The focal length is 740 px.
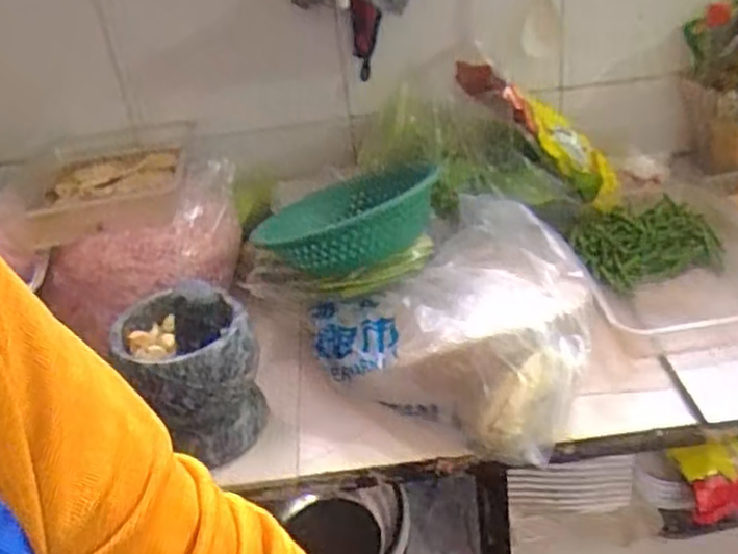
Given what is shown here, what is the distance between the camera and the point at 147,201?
39.50 inches

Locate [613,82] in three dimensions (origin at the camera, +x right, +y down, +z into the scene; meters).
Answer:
(0.398, -0.316, 1.207)

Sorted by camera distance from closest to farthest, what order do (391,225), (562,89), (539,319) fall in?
1. (539,319)
2. (391,225)
3. (562,89)

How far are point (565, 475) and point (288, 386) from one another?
1.422ft

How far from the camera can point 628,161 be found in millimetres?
1132

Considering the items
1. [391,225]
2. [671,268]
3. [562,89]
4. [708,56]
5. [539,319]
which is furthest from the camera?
[562,89]

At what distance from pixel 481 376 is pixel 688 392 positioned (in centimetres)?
24.5

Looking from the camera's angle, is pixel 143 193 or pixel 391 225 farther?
pixel 143 193

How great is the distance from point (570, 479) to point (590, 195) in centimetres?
40.0

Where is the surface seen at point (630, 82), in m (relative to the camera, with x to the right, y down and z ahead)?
(0.424, -0.315, 1.203)

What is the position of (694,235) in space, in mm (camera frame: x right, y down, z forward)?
(423, -53, 964)

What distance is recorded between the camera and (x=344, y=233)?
2.633ft

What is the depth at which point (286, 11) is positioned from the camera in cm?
113.7

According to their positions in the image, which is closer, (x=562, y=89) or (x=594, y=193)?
(x=594, y=193)

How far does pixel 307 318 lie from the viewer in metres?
0.866

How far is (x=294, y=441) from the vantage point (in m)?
0.783

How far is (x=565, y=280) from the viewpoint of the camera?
80.4 centimetres

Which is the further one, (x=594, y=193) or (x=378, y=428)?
(x=594, y=193)

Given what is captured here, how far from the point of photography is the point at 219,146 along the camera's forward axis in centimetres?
120.3

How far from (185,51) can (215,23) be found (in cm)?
7.2

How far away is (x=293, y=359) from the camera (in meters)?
0.884

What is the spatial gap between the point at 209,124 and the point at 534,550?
32.47 inches

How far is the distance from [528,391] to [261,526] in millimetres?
417
